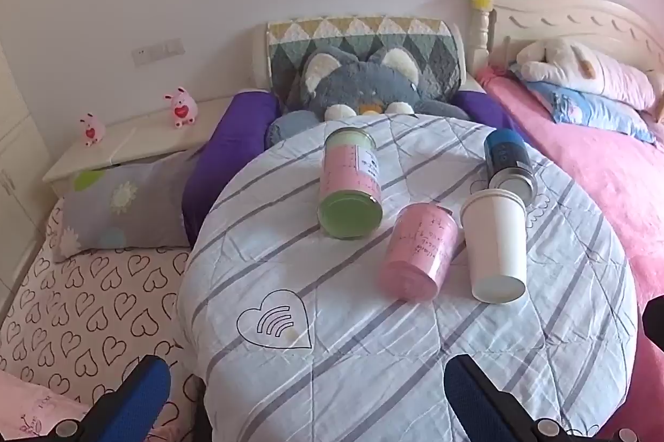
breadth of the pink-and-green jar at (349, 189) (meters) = 0.060
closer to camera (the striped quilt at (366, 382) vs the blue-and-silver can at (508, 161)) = striped quilt
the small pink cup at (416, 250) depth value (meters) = 0.261
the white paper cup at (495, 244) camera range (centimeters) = 26.0
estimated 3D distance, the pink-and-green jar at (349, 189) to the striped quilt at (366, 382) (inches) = 6.9
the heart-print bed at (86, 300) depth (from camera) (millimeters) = 901
